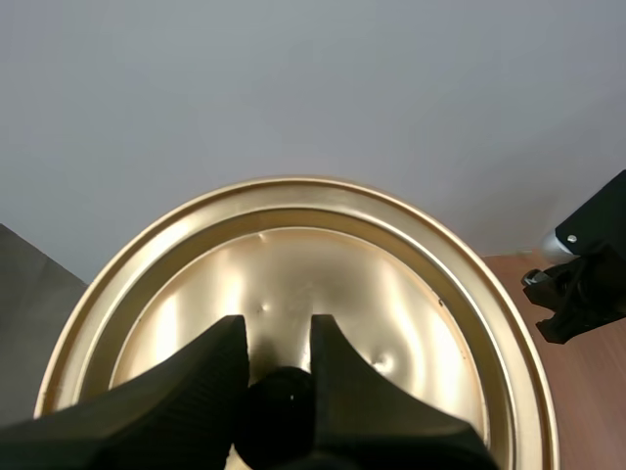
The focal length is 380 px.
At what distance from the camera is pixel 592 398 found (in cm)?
42.9

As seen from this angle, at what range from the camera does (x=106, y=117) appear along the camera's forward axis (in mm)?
356

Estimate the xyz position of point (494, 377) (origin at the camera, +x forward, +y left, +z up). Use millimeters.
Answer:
(121, -56, -46)

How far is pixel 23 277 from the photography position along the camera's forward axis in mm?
1650

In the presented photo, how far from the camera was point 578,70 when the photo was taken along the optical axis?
33.7 cm

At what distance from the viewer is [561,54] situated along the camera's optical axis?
0.325 meters

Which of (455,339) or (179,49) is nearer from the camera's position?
(455,339)

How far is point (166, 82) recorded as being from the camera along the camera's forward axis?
332 mm

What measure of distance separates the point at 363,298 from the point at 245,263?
0.151 ft

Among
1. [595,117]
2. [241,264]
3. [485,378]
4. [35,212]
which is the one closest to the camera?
[485,378]

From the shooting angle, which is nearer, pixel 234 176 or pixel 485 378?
pixel 485 378

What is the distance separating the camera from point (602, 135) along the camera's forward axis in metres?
0.393

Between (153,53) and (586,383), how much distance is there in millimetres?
568

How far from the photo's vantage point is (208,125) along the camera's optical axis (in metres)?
0.369

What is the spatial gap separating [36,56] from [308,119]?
0.759ft

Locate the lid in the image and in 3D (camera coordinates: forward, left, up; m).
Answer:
[294, 293], at (0.140, 0.009, -0.022)

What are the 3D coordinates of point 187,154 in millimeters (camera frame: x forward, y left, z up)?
(395, 138, 83)

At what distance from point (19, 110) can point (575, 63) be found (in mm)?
503
